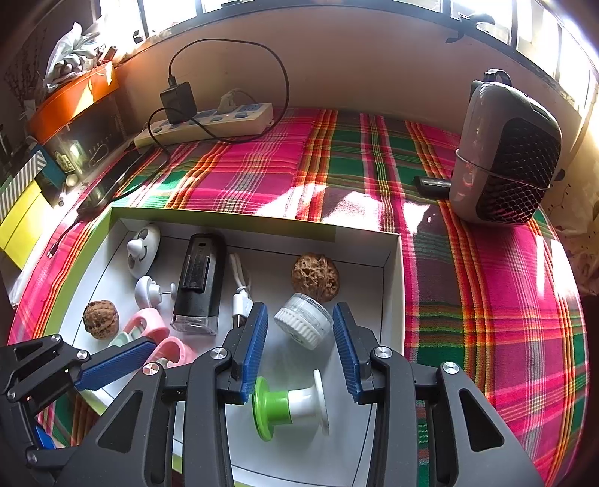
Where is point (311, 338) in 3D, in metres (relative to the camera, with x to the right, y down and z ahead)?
(0.007, 0.042, 0.105)

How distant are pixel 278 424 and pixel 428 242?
6.37 inches

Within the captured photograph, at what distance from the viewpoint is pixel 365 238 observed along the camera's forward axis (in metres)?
0.130

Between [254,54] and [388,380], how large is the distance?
1.447 feet

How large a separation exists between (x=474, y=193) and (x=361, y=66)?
0.278 meters

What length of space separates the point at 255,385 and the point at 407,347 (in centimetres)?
8.9

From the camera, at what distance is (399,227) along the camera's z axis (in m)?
0.172

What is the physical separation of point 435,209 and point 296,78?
0.307m

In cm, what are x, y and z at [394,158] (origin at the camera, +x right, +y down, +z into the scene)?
(11.2, -10.8, 23.6)

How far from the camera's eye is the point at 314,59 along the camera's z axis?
0.896 ft

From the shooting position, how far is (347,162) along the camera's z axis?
0.760 feet

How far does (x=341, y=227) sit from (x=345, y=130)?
0.220 metres

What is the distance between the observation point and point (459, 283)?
0.139 m

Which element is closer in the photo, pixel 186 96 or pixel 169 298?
pixel 169 298

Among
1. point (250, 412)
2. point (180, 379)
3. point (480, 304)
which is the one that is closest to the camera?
point (180, 379)

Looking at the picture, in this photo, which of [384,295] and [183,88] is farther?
[183,88]

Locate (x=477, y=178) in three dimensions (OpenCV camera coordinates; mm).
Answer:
(139, -56, 132)

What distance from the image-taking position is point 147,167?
27.2cm

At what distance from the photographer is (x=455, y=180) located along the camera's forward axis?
0.522 ft

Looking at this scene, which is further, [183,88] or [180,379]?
[183,88]

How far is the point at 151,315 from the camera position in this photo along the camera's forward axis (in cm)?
11.8

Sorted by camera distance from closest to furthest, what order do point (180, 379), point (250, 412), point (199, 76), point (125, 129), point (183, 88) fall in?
1. point (180, 379)
2. point (250, 412)
3. point (183, 88)
4. point (199, 76)
5. point (125, 129)

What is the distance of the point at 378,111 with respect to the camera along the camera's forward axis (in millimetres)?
325
